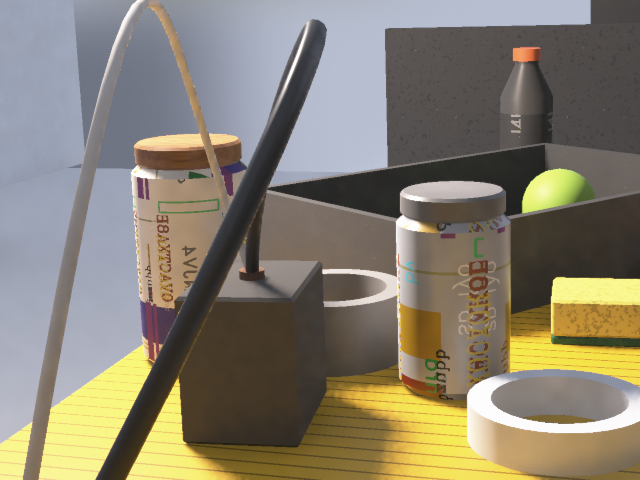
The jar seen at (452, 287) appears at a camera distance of twenty-eight inches.
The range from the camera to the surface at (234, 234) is fourteen inches.
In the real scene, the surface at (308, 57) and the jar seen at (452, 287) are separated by fourteen inches, point to point.
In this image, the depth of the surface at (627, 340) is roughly thirty-two inches.
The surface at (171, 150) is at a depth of thirty inches.
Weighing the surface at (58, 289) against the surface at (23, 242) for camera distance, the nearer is the surface at (58, 289).
